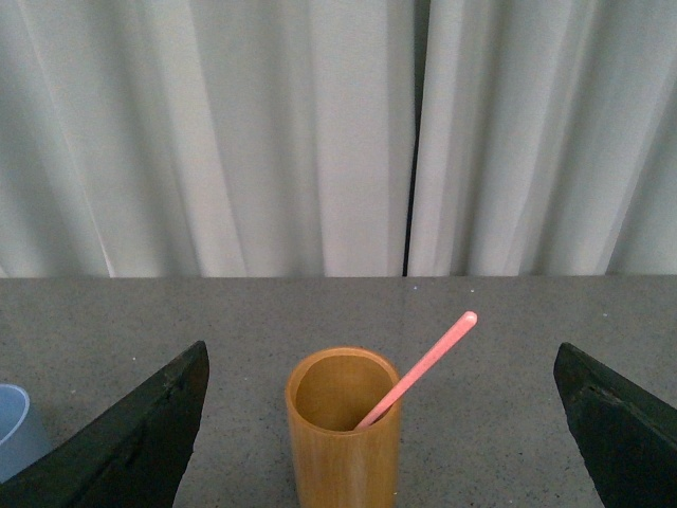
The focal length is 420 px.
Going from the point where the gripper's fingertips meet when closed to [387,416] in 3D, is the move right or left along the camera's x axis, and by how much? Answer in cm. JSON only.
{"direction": "right", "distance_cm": 2.3}

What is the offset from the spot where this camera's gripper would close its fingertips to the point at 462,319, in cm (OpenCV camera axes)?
(5.6, 0.8, 11.8)

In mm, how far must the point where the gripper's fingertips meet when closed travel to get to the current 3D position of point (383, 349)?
426

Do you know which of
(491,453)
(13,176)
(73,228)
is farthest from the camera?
(73,228)

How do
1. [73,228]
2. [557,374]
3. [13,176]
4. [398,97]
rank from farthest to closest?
[73,228]
[13,176]
[398,97]
[557,374]

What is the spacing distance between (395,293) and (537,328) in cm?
19.7

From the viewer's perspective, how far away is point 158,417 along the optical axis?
0.076 m

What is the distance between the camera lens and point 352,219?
60.9 centimetres

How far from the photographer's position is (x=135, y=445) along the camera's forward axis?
7.0 cm

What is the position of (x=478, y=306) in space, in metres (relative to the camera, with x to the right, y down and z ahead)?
(0.196, 0.066, 0.591)

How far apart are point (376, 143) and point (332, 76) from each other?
0.097 meters

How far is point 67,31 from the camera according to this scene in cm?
48.3

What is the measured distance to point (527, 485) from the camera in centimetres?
35.7

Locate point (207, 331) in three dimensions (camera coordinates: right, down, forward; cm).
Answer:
(-17.2, 9.5, 55.2)

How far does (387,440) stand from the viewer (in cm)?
27.2

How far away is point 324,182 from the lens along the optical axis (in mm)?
582

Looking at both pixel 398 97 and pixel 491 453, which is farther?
pixel 398 97

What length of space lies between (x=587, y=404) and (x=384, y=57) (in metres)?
0.476

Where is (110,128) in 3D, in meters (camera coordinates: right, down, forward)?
(-0.300, -0.172, 0.549)

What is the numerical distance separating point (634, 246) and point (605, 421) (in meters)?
0.701

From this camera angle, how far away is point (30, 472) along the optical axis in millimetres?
61

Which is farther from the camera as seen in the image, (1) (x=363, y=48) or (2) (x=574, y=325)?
(2) (x=574, y=325)

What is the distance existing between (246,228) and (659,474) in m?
0.583

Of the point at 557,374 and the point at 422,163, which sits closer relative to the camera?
the point at 557,374

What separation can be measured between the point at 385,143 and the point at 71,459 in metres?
0.520

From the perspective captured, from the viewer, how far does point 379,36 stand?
18.56 inches

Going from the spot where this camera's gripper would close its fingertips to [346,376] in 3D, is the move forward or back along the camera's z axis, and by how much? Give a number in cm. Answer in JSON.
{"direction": "forward", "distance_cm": 22.5}
